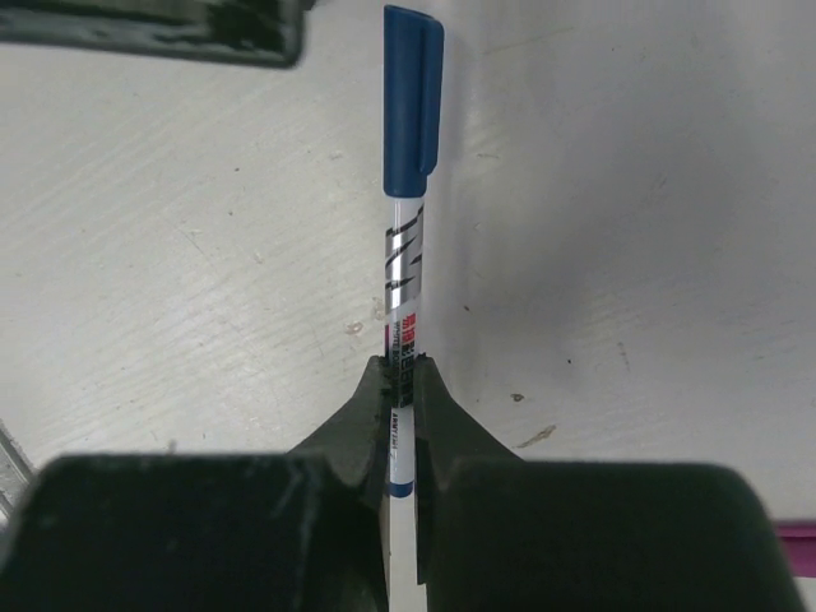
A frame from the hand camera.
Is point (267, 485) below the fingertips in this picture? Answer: yes
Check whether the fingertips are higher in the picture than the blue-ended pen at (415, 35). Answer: no
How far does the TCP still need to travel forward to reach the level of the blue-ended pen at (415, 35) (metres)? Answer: 0.030 metres
